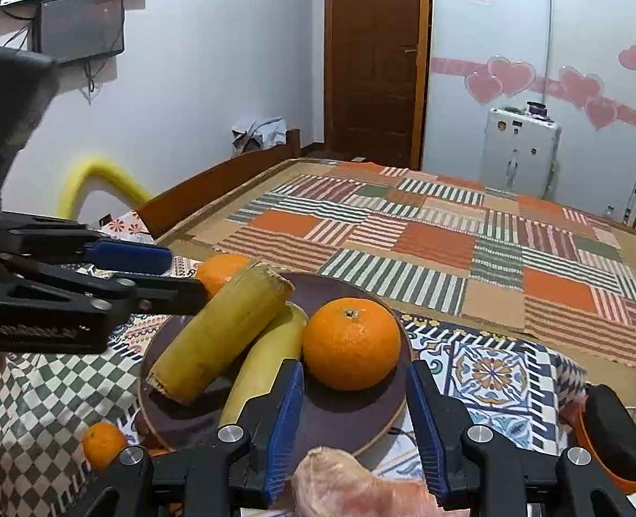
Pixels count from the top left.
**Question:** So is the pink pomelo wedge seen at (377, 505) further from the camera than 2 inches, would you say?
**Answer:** yes

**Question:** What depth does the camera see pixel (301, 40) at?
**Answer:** 90.3 inches

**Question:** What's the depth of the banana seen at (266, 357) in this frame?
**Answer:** 7.6 inches

